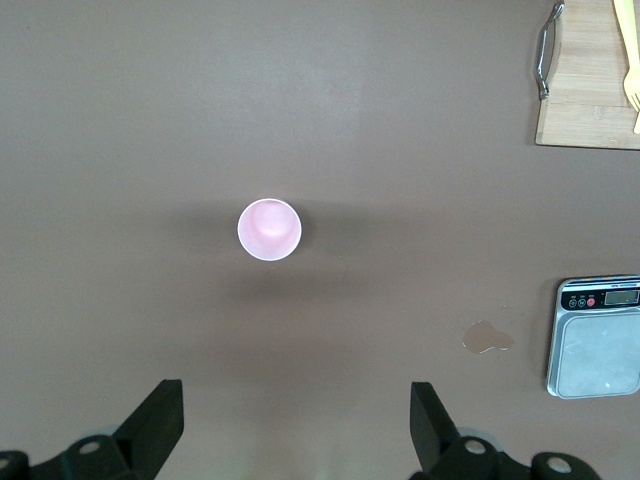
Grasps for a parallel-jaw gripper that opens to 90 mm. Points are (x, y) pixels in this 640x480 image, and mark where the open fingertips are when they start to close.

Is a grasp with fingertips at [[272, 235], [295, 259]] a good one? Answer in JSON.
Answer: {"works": true}

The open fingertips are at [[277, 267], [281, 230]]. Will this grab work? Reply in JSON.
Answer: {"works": true}

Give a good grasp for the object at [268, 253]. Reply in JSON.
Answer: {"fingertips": [[234, 237], [304, 242]]}

